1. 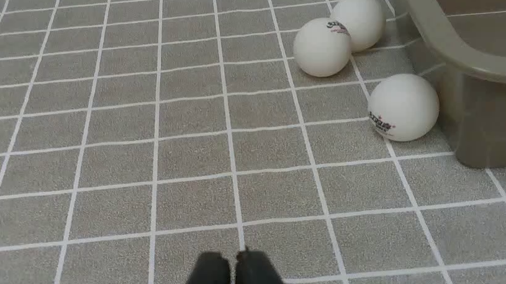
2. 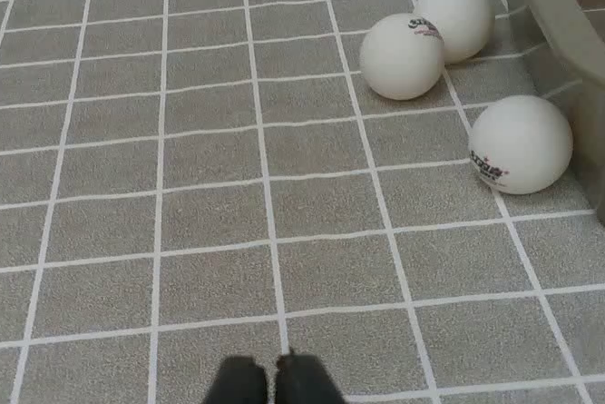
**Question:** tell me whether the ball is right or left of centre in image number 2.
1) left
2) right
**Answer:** 2) right

